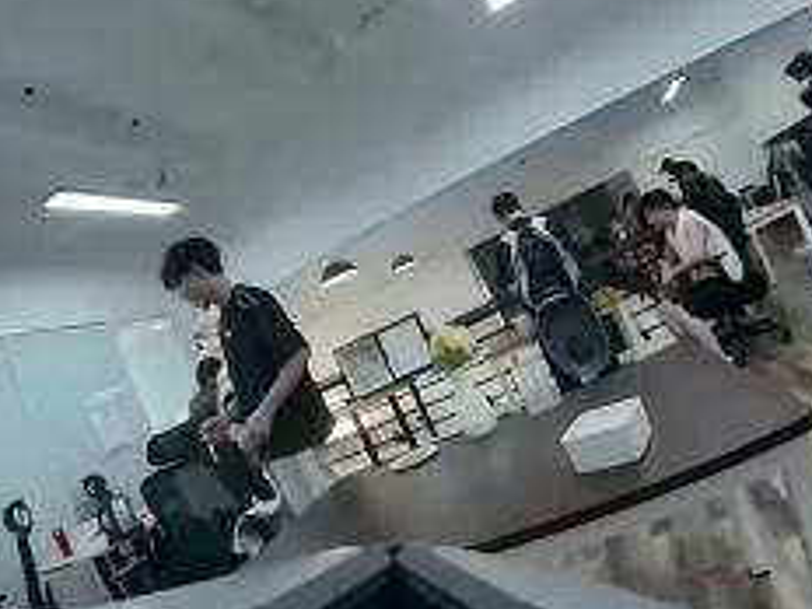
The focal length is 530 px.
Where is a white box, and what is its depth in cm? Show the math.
Location: (610, 439)
Endpoints: (568, 451), (648, 425)
Apparent size = √((648 - 568)² + (451 - 425)²) = 84 px
True size ≈ 14.4 cm
Depth = focal length · true size / apparent size = 530 · 14.4 / 84 = 90.9 cm
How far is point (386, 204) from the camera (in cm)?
475.2
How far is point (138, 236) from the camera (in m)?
5.243
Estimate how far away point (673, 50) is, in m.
4.030
